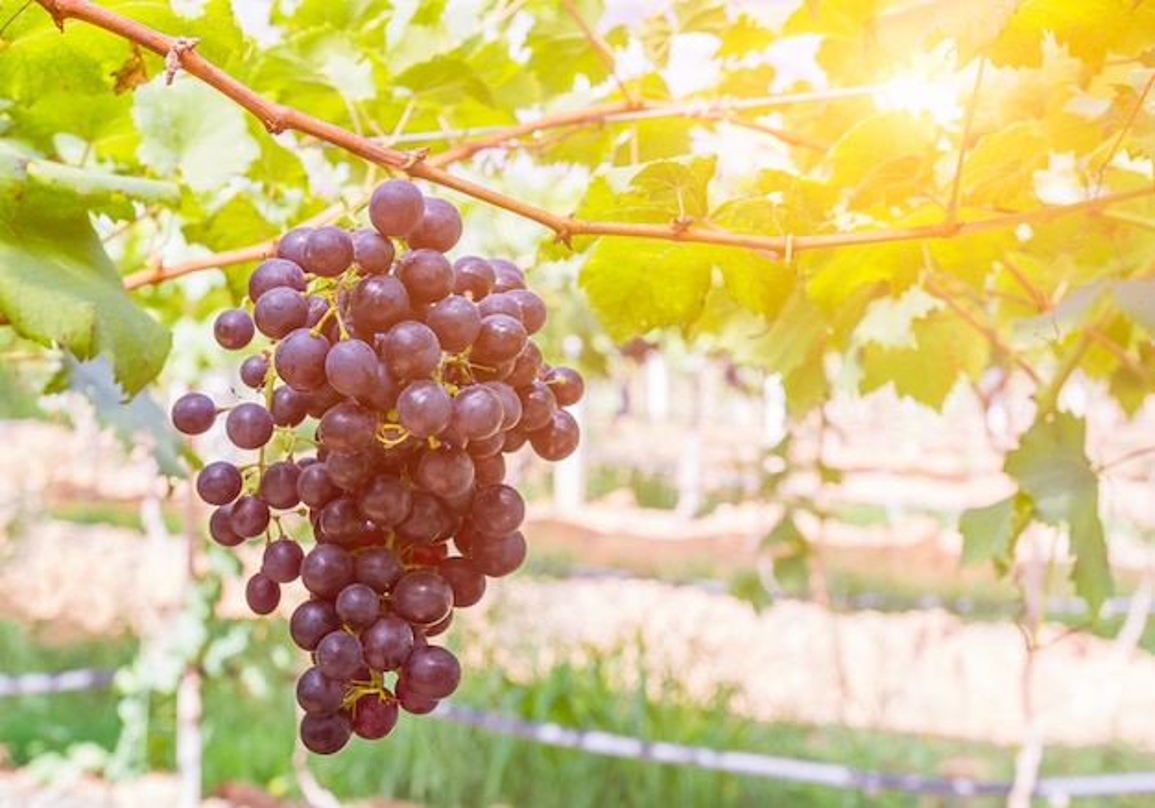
physical length of the bunch of grapes at pixel <382, 451>:
22.0 centimetres.
the large green leaf at pixel <1065, 495> or the bunch of grapes at pixel <382, 451> in front:
The bunch of grapes.
distance camera to the green leaf at pixel <126, 414>:
79.2 centimetres.
